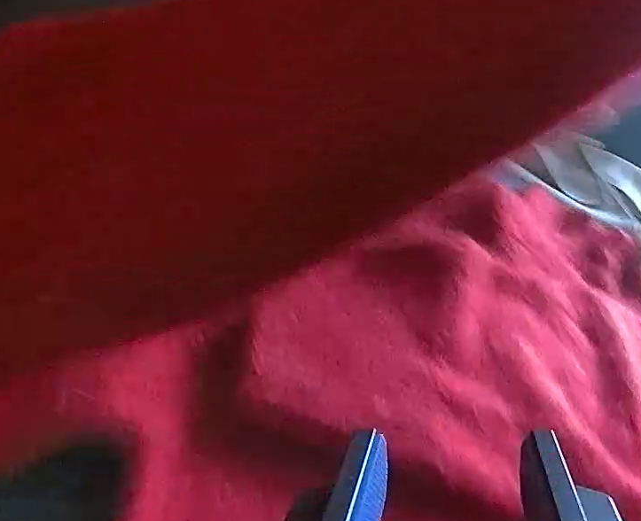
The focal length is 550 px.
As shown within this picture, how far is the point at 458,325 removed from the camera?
0.208 metres

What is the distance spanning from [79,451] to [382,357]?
0.106 meters

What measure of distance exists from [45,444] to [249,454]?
0.206ft

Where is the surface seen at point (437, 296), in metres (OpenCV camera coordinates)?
(0.047, 0.014, 0.216)

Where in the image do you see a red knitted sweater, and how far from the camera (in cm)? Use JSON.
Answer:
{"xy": [465, 354], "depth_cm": 20.0}

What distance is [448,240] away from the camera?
243 millimetres

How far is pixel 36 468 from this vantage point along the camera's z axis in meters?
0.134

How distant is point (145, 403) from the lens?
156 mm

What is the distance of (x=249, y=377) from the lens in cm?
16.4

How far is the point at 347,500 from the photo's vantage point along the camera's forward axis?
9.0cm

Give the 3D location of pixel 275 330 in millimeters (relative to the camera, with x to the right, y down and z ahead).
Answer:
(-15, 23, 180)

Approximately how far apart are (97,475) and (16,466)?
0.025 meters

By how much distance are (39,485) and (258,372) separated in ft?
0.252

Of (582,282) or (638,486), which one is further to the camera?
(582,282)

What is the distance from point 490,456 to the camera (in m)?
0.169

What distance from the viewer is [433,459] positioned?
163 mm

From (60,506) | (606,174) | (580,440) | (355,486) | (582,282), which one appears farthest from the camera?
(606,174)

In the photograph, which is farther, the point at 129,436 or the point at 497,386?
the point at 497,386
